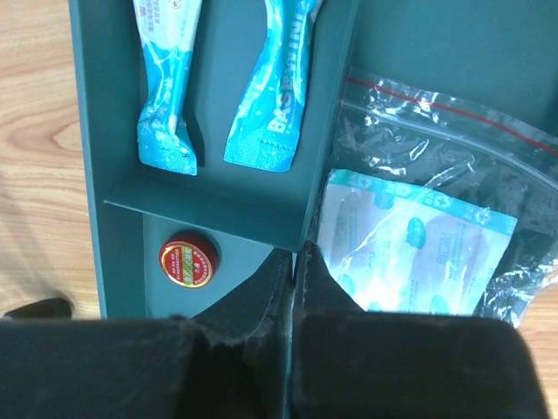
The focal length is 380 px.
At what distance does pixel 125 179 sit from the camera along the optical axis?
0.152 metres

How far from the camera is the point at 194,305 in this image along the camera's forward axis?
0.612 ft

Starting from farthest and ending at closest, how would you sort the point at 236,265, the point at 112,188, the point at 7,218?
the point at 7,218 > the point at 236,265 > the point at 112,188

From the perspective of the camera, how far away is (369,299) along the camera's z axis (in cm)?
14.4

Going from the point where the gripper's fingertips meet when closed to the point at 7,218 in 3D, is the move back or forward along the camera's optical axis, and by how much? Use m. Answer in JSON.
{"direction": "forward", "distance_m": 0.043}

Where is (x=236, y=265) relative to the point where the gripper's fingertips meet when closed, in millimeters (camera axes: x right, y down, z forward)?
(-24, 8, 21)

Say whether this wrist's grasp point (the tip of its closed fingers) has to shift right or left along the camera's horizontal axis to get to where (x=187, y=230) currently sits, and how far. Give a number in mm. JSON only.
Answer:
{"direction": "left", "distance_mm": 45}

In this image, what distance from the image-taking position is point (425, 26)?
0.113m

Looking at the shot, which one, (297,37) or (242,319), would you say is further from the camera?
(297,37)

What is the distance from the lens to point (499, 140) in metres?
0.120

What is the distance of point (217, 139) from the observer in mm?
147

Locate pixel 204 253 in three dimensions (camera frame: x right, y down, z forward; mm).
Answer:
(-31, 19, 160)

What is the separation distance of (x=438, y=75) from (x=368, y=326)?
0.111 metres

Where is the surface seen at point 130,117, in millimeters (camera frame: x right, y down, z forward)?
(-56, -35, 145)

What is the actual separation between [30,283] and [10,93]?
104 mm

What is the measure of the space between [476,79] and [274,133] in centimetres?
7.0

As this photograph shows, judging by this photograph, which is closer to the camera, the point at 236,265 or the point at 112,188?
the point at 112,188

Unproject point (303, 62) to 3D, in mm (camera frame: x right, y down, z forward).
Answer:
(8, -48, 122)

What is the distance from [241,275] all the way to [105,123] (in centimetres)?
8.3

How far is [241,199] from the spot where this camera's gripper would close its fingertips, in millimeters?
30

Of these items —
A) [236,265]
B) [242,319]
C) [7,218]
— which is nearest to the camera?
[242,319]

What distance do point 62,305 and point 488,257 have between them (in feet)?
0.684

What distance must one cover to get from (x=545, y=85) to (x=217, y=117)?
11.3 cm

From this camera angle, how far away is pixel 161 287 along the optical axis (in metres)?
0.186

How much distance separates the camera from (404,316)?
3.3cm

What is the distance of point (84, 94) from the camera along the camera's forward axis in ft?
0.407

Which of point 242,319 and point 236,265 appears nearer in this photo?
point 242,319
